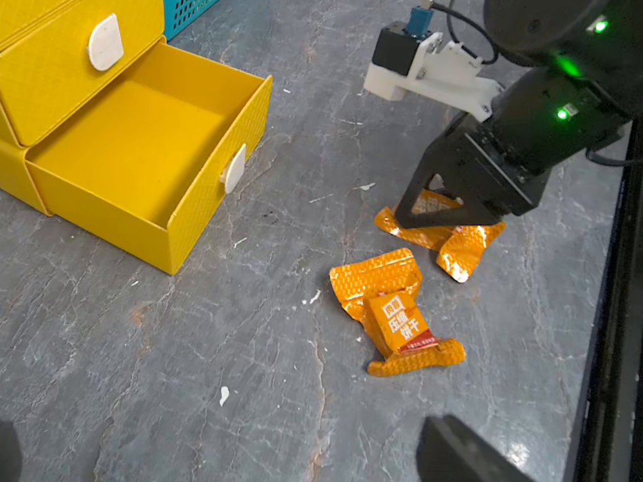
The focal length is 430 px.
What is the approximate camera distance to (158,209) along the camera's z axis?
0.356 meters

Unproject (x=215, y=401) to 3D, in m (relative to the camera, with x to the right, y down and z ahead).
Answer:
(-0.072, 0.099, 0.290)

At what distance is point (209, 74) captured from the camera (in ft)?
1.317

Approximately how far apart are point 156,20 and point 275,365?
0.297 m

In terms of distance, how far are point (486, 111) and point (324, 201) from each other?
145 millimetres

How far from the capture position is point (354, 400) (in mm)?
313

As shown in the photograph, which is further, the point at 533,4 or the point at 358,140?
the point at 358,140

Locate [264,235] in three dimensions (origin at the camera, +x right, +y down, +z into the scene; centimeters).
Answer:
(-5.0, -0.4, 37.0)

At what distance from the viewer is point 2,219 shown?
0.321 m

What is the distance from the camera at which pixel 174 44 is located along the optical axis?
502mm

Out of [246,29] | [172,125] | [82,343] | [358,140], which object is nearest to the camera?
[82,343]

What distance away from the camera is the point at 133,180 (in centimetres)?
36.6

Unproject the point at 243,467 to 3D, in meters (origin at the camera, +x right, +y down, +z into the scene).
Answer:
(-0.050, 0.128, 0.274)

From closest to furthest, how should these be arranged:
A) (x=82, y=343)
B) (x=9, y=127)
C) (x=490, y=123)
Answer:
(x=9, y=127) < (x=82, y=343) < (x=490, y=123)

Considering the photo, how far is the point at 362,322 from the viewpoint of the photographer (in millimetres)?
342

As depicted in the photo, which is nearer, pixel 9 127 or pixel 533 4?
pixel 533 4

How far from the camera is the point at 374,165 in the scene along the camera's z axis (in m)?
0.442

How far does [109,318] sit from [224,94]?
0.231 metres

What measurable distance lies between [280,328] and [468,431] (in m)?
0.240

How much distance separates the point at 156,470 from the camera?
0.855 ft

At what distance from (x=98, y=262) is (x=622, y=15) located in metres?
0.342

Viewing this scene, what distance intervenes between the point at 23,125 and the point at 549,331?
40.7 centimetres

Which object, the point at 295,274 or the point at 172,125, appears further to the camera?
the point at 172,125
